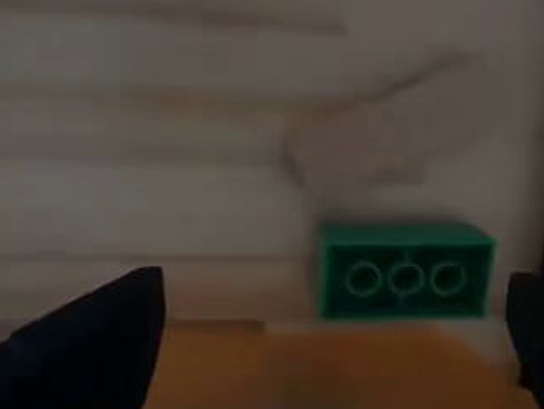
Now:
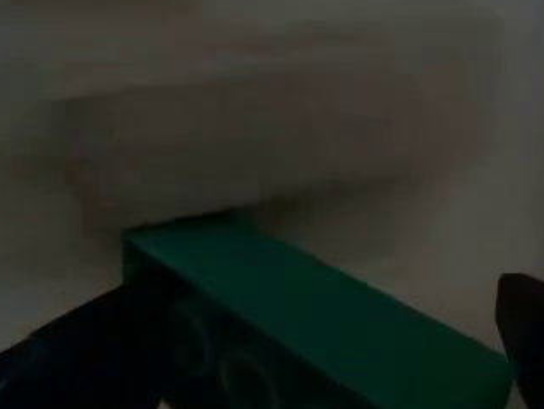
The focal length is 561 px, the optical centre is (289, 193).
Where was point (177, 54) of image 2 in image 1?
[340, 58]
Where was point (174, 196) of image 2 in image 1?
[323, 128]
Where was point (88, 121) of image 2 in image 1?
[293, 83]
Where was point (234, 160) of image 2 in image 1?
[356, 114]
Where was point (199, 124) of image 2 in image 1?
[343, 93]
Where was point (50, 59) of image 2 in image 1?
[284, 51]
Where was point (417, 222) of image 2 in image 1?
[444, 166]
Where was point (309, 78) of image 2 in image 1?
[398, 79]
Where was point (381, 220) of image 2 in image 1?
[425, 161]
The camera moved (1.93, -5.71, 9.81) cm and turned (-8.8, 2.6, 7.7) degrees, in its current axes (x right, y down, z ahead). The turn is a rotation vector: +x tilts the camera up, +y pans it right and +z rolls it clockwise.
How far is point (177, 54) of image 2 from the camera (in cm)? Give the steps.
Same point in image 1: (340, 58)
Lens distortion: small
Corrected for the turn = (340, 58) rotated by (8.8, -2.6, -7.7) degrees = (291, -41)
Disparity in x = 291 - 177 = 114 px
Pixels from centre = 291 - 289 = 2 px
Depth = (focal length × move right - pixels from centre × move ahead) / disparity = (561 × 1.93 - 2 × 9.81) / 114 = (1082.73 - 19.62) / 114 = 1063.11 / 114 = 9.3 cm
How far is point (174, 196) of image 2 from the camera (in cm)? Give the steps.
Same point in image 1: (323, 128)
Lens distortion: small
Corrected for the turn = (323, 128) rotated by (8.8, -2.6, -7.7) degrees = (283, 36)
Disparity in y = 36 - 196 = -160 px
Pixels from centre = 36 - 193 = -157 px
Depth = (focal length × move down - pixels from centre × move ahead) / disparity = (561 × (-5.71) - (-157) × 9.81) / (-160) = (-3203.31 - (-1540.17)) / (-160) = -1663.14 / (-160) = 10.4 cm
